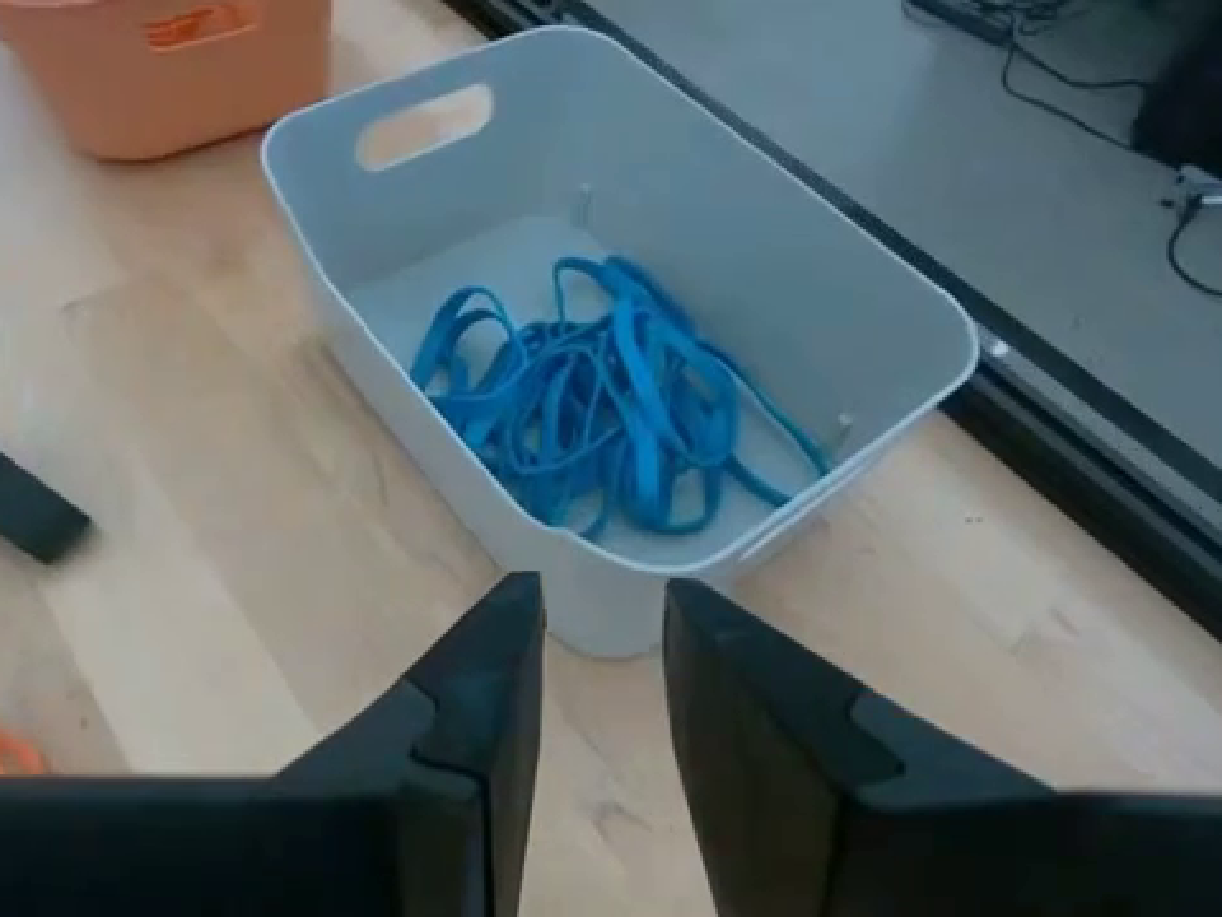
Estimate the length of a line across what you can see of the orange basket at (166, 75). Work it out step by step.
Physical span ≈ 11.7 cm
Opposite edges: (34, 80), (327, 80)
Apparent span = 327 − 34 = 293 px
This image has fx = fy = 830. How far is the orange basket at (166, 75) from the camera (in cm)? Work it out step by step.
Distance = focal length × physical span ÷ apparent span = 830 × 11.7 ÷ 293 = 33.1 cm
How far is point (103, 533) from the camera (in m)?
0.266
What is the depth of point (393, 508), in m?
0.278
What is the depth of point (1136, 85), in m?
2.067
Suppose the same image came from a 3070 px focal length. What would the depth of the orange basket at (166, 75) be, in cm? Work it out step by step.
Distance = focal length × physical span ÷ apparent span = 3070 × 11.7 ÷ 293 = 122.6 cm
